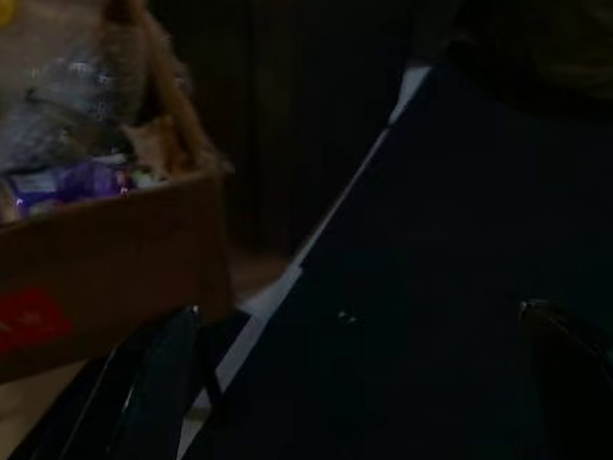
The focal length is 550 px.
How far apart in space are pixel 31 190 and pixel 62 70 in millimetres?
132

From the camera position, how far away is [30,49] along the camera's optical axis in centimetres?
41.8

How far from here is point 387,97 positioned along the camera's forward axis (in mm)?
989

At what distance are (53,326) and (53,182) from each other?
0.090 m

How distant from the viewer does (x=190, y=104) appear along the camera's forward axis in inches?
14.77

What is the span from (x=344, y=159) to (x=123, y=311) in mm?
610

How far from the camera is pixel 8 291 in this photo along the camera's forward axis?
0.305 meters

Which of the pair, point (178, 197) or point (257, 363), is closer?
point (178, 197)

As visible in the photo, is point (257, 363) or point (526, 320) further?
point (257, 363)

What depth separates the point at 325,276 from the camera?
2.892ft

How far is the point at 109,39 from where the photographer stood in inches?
16.91

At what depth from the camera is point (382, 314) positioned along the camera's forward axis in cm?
84.2

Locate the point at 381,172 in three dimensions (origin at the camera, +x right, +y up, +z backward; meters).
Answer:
(0.142, 0.107, -1.020)

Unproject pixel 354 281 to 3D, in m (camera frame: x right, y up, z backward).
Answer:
(0.079, -0.084, -0.877)

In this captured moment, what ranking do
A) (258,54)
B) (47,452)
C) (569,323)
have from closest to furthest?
(47,452) → (569,323) → (258,54)

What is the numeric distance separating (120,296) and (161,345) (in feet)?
0.890

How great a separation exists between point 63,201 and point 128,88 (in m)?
0.124

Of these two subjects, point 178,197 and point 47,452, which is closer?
point 47,452

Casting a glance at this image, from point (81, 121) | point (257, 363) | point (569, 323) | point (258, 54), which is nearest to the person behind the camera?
point (569, 323)

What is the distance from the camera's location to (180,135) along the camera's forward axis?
37.1 centimetres

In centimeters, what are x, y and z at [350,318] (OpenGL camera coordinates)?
(6.9, -13.7, -83.7)

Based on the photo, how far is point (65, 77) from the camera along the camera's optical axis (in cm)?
40.4

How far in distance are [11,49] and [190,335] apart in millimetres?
403
